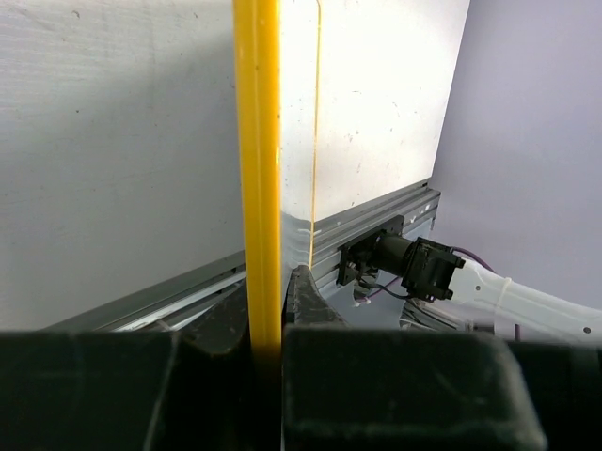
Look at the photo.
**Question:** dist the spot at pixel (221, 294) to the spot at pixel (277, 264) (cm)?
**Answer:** 31.6

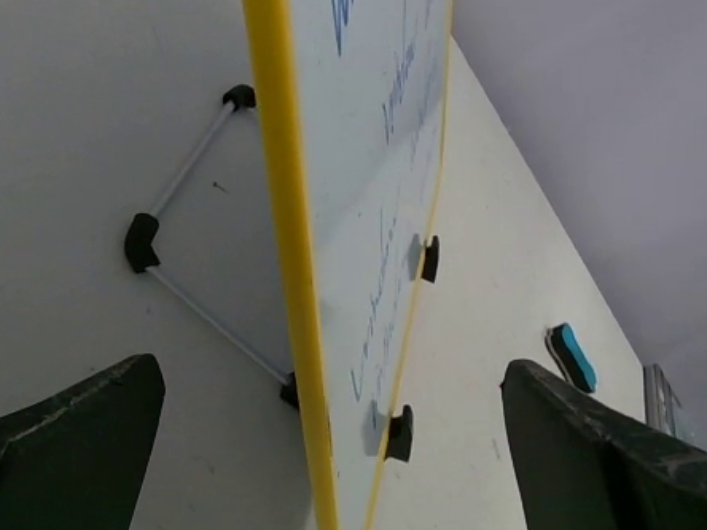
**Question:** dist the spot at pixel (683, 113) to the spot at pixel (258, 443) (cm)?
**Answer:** 76.4

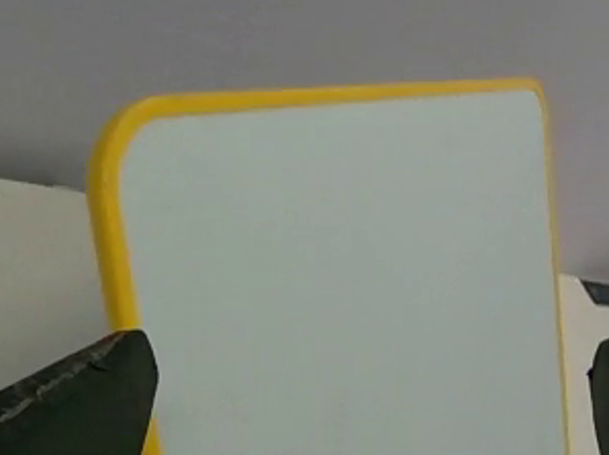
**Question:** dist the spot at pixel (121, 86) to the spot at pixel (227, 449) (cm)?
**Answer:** 23.8

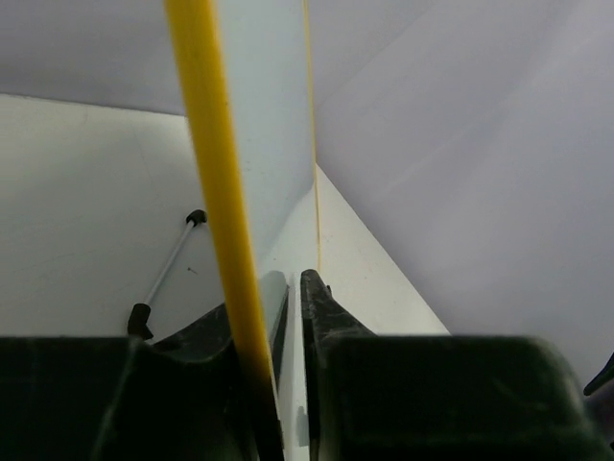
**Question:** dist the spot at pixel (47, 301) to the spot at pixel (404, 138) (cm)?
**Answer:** 77.5

